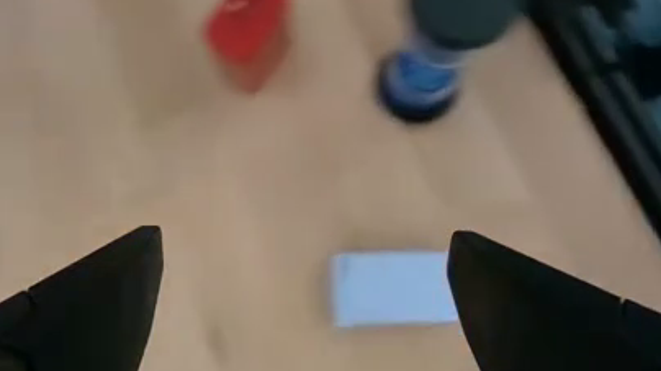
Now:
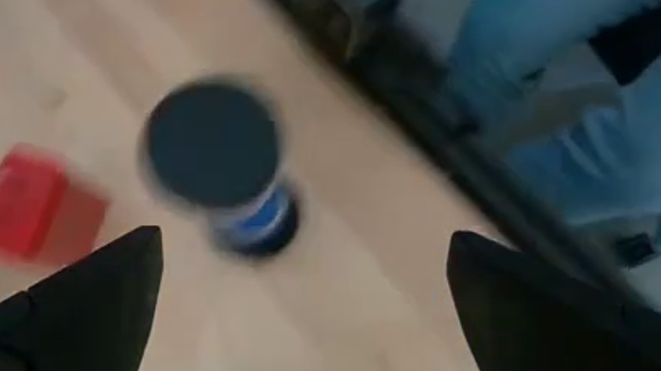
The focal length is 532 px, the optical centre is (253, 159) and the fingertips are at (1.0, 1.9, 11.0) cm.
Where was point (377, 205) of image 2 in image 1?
[521, 110]
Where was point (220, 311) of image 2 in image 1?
[366, 153]
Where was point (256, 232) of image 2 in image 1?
[416, 98]
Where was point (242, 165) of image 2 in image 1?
[486, 20]
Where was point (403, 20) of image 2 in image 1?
out of view
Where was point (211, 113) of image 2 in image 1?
out of view
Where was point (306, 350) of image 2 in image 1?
[433, 204]
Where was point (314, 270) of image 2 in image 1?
[454, 147]
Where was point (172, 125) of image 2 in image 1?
out of view
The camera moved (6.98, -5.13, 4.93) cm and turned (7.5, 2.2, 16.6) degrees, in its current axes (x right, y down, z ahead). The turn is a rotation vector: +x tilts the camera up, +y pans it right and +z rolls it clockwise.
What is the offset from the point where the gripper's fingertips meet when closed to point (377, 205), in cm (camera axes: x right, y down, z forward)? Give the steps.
Same point in image 1: (521, 110)
Lens distortion: small
Without the rotation = (521, 110) rotated by (-7.5, -2.2, -16.6) degrees = (479, 110)
Shift in x = 479 - 377 = 102 px
Pixels from centre = 479 - 253 = 226 px
Depth = (focal length * move right - pixels from centre * move ahead) / shift = (532 * 6.98 - 226 * 4.93) / 102 = (3713.36 - 1114.18) / 102 = 2599.18 / 102 = 25.5 cm
Right of the camera = (x - centre x) * depth / focal length = (377 - 253) * 25.5 / 532 = 5.9 cm
Down from the camera = (y - centre y) * depth / focal length = (205 - 159) * 25.5 / 532 = 2.2 cm
From the fingertips = (right, down, depth) - fingertips = (5.9, 2.2, 25.5) - (1.0, 1.9, 11.0) = (4.9, 0.3, 14.5) cm
Is that point where the fingertips would close? no
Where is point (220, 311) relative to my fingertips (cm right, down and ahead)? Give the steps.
Same point in image 1: (366, 153)
Lens distortion: small
Without the rotation = (366, 153) rotated by (-7.5, -2.2, -16.6) degrees = (349, 193)
Shift in x = 349 - 220 = 129 px
Pixels from centre = 349 - 253 = 96 px
Depth = (focal length * move right - pixels from centre * move ahead) / shift = (532 * 6.98 - 96 * 4.93) / 129 = (3713.36 - 473.28) / 129 = 3240.08 / 129 = 25.1 cm
Right of the camera = (x - centre x) * depth / focal length = (220 - 253) * 25.1 / 532 = -1.6 cm
Down from the camera = (y - centre y) * depth / focal length = (311 - 159) * 25.1 / 532 = 7.2 cm
From the fingertips = (right, down, depth) - fingertips = (-1.6, 7.2, 25.1) - (1.0, 1.9, 11.0) = (-2.6, 5.3, 14.1) cm
Is that point where the fingertips would close? no
